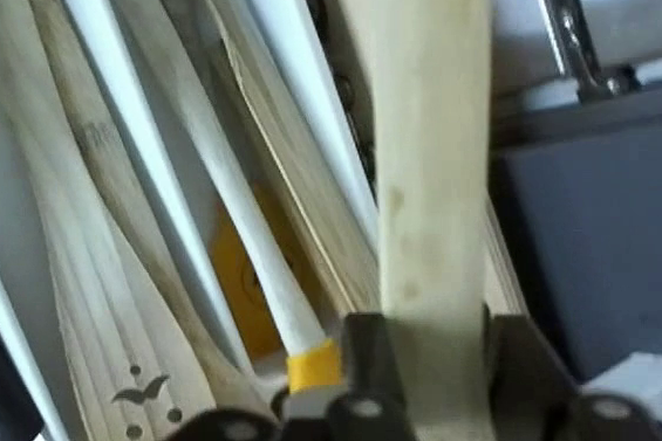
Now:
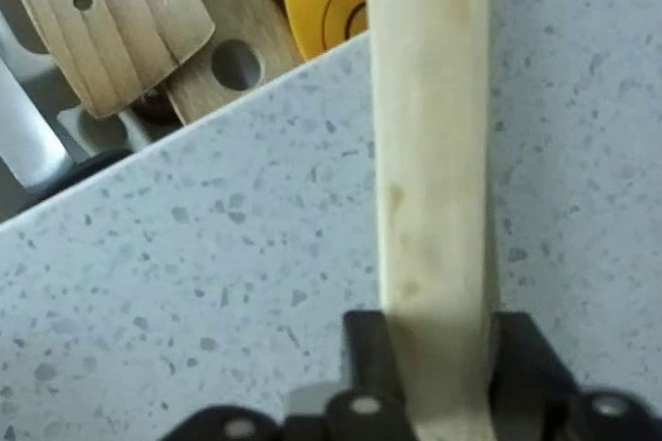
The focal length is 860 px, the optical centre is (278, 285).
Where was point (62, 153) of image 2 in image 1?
out of view
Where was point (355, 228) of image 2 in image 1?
out of view
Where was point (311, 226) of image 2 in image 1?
out of view
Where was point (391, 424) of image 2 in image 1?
on the gripper
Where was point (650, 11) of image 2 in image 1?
out of view
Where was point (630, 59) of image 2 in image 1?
out of view
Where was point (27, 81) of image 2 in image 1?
out of view
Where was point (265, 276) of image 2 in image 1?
out of view
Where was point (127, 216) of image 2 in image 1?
out of view
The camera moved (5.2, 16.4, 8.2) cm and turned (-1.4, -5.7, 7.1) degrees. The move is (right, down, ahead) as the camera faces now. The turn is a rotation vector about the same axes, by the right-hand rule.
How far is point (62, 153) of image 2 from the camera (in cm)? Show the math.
Same point in image 1: out of view, so can't triangulate
Depth ≈ 30.1 cm
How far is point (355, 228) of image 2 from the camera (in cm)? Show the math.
Same point in image 1: out of view, so can't triangulate
Depth ≈ 22.8 cm
